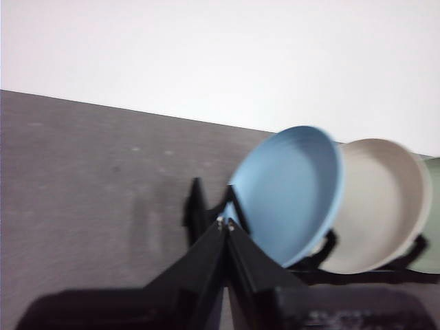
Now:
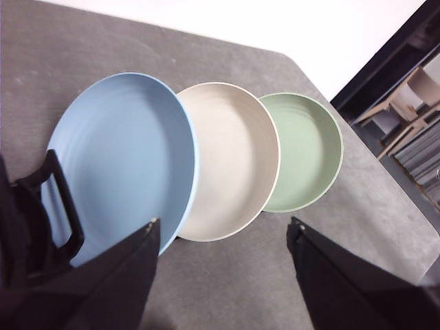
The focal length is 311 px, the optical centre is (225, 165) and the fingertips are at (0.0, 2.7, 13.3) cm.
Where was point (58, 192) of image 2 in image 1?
[236, 211]
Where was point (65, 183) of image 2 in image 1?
[241, 204]
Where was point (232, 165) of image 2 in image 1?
[378, 207]
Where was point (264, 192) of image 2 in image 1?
[409, 228]
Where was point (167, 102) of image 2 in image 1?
[320, 145]
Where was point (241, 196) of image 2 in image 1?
[388, 234]
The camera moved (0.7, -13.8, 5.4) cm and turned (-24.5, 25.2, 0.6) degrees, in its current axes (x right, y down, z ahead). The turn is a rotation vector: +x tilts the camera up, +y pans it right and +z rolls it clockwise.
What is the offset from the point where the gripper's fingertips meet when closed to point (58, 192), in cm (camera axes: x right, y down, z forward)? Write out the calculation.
Match in image 1: (236, 211)
Lens distortion: small
With the camera's turn undone = (236, 211) rotated by (24.5, -25.2, -0.6) degrees = (87, 72)
Shift in y = 72 − 192 = -120 px
Pixels from centre = 72 − 165 = -93 px
Depth = (focal length × move down − pixels from centre × move ahead) / shift = (311 × (-13.8) − (-93) × 5.4) / (-120) = (-4291.8 − (-502.2)) / (-120) = -3789.6 / (-120) = 31.6 cm
Right of the camera ≈ -16.7 cm
Down from the camera ≈ 2.7 cm
Offset = (right, down, depth) − fingertips = (-16.7, 2.7, 31.6) − (0.0, 2.7, 13.3) = (-16.7, 0.0, 18.3) cm
Between the fingers? no
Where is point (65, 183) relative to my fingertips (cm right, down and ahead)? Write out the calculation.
Match in image 1: (241, 204)
Lens distortion: small
With the camera's turn undone = (241, 204) rotated by (24.5, -25.2, -0.6) degrees = (93, 64)
Shift in y = 64 − 183 = -119 px
Pixels from centre = 64 − 165 = -101 px
Depth = (focal length × move down − pixels from centre × move ahead) / shift = (311 × (-13.8) − (-101) × 5.4) / (-119) = (-4291.8 − (-545.4)) / (-119) = -3746.4 / (-119) = 31.5 cm
Right of the camera ≈ -16.0 cm
Down from the camera ≈ 1.8 cm
Offset = (right, down, depth) − fingertips = (-16.0, 1.8, 31.5) − (0.0, 2.7, 13.3) = (-16.0, -0.9, 18.2) cm
Between the fingers? no
